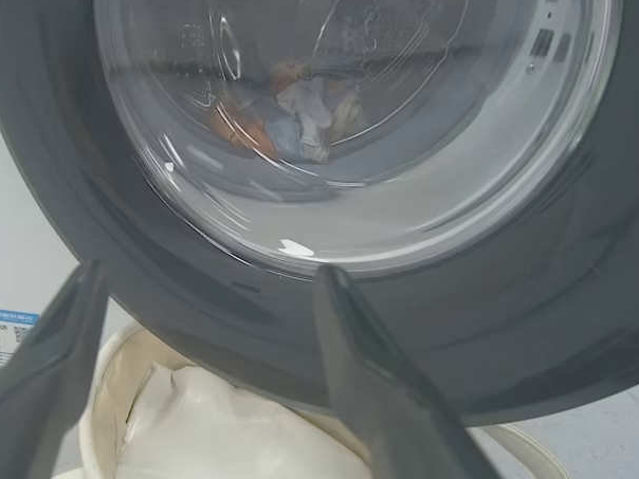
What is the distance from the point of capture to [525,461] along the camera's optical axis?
517 millimetres

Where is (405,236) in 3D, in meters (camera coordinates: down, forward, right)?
(-0.003, 0.506, 0.077)

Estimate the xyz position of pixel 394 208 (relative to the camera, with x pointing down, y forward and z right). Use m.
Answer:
(-0.029, 0.507, 0.067)

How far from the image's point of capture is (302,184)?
0.486m

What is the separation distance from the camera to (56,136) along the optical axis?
38.2 centimetres

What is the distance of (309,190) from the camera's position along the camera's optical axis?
49.1 centimetres

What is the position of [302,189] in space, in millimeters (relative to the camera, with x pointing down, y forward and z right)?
(-46, 490, -18)

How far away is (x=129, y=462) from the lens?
0.487 m

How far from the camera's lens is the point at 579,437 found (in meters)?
0.771

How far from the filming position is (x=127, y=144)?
1.357 feet

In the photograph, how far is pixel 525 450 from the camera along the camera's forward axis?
0.515m

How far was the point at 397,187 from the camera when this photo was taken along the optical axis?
0.500 metres

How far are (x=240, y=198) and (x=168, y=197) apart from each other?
0.068 meters

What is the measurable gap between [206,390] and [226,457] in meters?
0.067

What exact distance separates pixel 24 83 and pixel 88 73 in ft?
0.159
